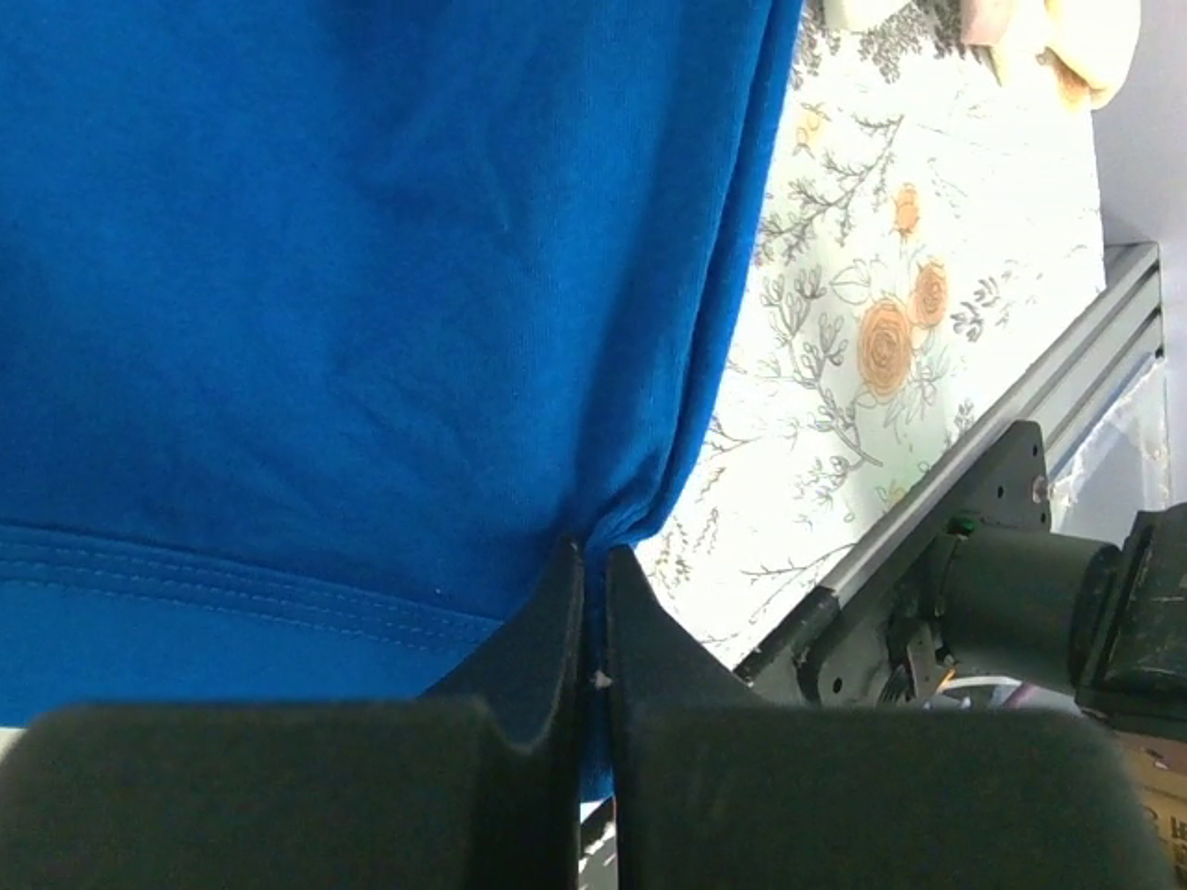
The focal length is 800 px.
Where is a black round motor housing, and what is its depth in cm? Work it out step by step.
Location: (1026, 584)
Opposite edges: (1003, 673), (1039, 533)
Size in pixels = sqrt((1039 - 1003)^2 + (673 - 533)^2) = 145 px
Physical size: about 5.8 cm
Distance = focal length * physical size / size in pixels = 800 * 5.8 / 145 = 32.0 cm
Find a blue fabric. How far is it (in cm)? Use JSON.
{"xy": [282, 264], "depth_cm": 14.8}
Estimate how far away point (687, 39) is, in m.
0.153
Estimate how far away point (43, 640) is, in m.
0.130
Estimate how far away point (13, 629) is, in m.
0.128
